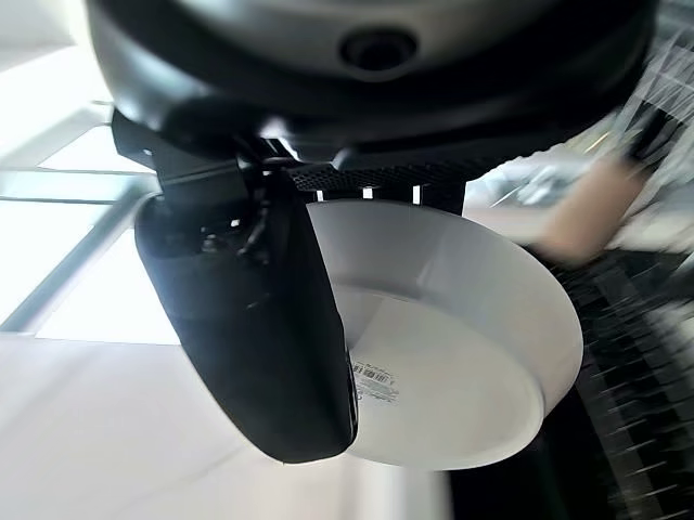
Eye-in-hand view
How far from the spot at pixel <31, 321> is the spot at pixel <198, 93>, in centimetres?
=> Roughly 143.8 centimetres.
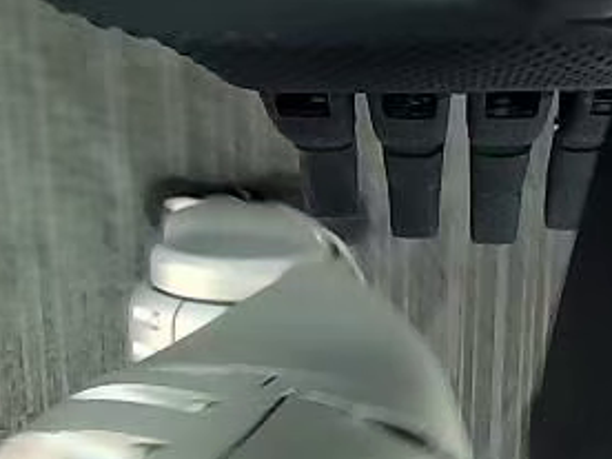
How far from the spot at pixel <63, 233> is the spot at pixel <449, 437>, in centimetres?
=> Roughly 57.4 centimetres.
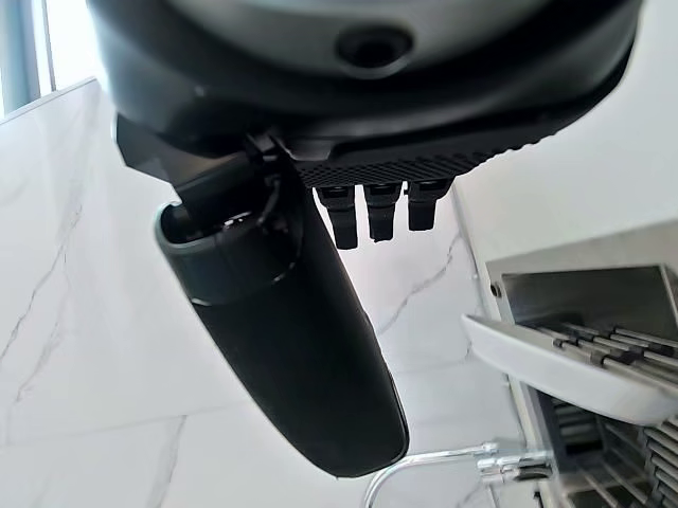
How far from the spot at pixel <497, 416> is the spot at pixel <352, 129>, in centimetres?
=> Roughly 62.7 centimetres.
